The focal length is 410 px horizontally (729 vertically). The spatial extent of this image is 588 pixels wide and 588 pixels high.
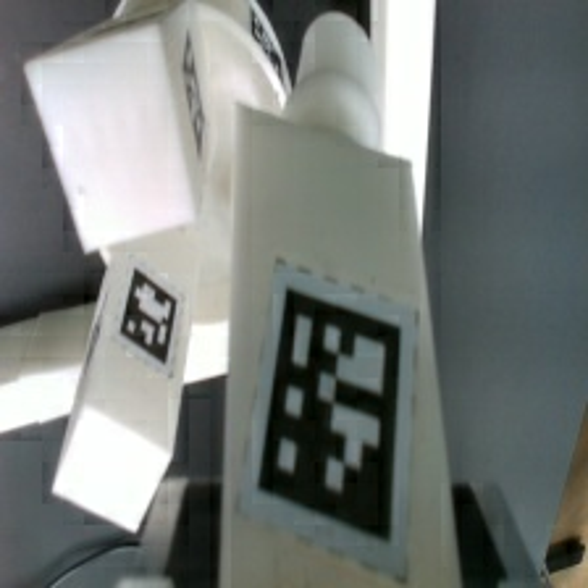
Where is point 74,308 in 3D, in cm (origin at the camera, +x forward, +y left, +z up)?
(25.1, 13.4, -0.6)

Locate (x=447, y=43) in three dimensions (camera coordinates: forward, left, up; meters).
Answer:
(0.214, -0.077, 0.071)

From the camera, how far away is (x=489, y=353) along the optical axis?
0.30 metres

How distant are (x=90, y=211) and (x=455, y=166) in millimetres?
195

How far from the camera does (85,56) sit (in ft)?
0.35

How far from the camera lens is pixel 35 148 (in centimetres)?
21.3

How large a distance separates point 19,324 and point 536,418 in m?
0.37

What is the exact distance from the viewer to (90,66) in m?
0.11

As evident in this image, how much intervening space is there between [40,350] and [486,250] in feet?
0.89

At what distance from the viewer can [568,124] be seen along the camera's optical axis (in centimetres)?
23.8

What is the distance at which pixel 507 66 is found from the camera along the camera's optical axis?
222mm

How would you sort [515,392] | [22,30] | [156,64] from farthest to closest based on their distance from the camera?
[515,392]
[22,30]
[156,64]

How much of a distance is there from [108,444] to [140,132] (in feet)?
0.26

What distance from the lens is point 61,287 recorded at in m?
0.25

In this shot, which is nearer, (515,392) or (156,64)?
(156,64)

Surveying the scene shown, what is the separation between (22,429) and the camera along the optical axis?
28.3cm

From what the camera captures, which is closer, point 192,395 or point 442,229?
point 442,229

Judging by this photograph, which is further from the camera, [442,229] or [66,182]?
[442,229]

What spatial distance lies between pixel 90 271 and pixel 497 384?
0.28 metres

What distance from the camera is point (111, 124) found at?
115 millimetres

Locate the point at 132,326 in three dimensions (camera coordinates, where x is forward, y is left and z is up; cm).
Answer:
(17.3, 6.9, -0.9)

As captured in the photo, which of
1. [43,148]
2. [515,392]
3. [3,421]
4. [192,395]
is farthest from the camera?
[515,392]

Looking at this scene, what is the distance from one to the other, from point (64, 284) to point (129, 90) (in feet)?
0.54
